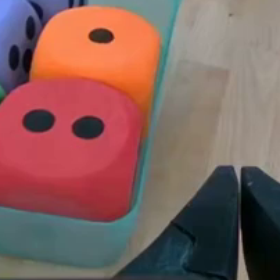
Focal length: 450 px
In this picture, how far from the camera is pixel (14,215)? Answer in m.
0.233 meters.
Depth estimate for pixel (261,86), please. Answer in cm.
39.6 centimeters.
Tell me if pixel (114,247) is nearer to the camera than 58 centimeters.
Yes.
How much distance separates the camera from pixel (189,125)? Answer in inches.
14.2 inches.
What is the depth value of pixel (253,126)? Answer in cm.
36.3 centimeters.
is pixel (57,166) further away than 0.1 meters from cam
Yes.
